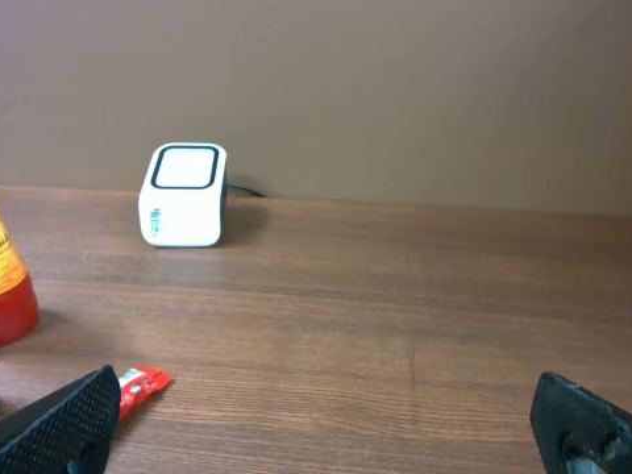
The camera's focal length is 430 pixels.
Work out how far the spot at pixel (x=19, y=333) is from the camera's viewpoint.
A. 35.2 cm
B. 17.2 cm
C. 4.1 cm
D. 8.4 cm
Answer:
A
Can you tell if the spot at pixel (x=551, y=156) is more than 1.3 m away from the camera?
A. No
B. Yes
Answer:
A
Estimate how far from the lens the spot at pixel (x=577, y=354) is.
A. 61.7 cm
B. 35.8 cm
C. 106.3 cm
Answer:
B
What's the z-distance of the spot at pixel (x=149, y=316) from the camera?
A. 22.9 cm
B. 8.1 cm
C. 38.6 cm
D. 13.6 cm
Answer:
C
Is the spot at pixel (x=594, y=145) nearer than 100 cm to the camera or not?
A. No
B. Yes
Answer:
B
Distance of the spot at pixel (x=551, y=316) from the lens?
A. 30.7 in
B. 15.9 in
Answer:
B
